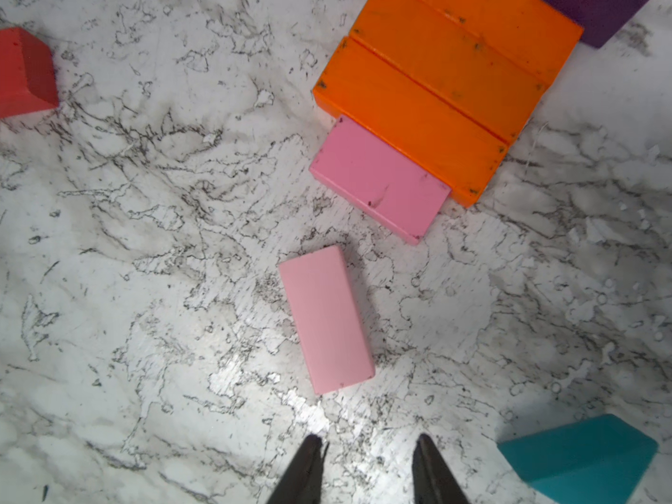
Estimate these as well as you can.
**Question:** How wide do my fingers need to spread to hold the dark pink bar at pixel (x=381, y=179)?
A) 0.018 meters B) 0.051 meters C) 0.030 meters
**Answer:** C

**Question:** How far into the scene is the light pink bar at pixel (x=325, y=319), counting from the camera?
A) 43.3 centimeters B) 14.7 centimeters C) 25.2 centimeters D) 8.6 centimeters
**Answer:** B

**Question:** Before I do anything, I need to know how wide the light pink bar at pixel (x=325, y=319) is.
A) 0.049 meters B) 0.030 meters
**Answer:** B

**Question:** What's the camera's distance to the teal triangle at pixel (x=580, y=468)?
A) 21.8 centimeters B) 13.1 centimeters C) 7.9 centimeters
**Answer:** B

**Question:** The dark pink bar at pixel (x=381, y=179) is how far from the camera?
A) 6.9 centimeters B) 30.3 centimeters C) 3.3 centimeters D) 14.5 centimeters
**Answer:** D

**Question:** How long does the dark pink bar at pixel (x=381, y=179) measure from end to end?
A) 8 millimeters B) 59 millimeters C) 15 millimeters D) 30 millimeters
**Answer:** B

